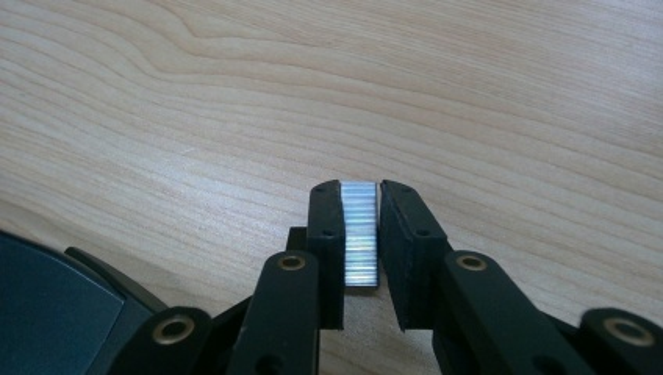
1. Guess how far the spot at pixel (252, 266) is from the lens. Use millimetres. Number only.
116
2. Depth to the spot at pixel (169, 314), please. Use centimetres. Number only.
6.0
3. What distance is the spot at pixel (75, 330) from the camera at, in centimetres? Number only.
9.5
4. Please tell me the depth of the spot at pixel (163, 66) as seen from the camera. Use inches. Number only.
6.1
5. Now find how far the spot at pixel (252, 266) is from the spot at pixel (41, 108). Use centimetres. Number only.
12.3
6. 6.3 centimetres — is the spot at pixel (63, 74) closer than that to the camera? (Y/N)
N
